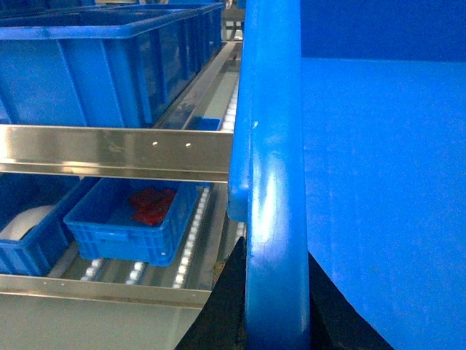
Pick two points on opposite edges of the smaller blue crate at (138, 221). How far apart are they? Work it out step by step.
Actual size: about 39.6 cm
Opposite edges: (66, 217), (186, 225)
Apparent size = sqrt((186 - 66)^2 + (225 - 217)^2) = 120 px
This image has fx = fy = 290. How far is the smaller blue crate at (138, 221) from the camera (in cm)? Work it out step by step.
Depth = focal length * actual size / apparent size = 290 * 39.6 / 120 = 95.7 cm
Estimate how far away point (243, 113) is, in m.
0.09
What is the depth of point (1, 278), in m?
0.94
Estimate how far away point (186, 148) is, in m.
0.49
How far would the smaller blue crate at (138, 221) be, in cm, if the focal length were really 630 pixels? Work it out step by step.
Depth = focal length * actual size / apparent size = 630 * 39.6 / 120 = 207.9 cm
